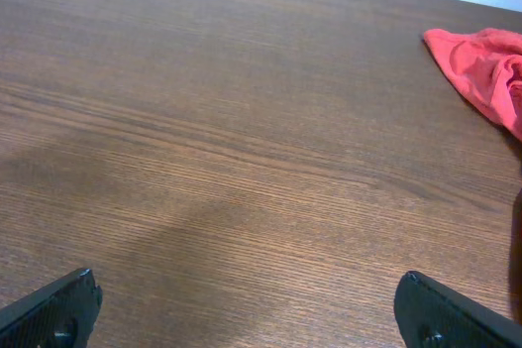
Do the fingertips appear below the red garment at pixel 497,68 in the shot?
yes
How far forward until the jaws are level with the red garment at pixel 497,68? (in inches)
10.9 in
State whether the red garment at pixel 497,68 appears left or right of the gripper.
right
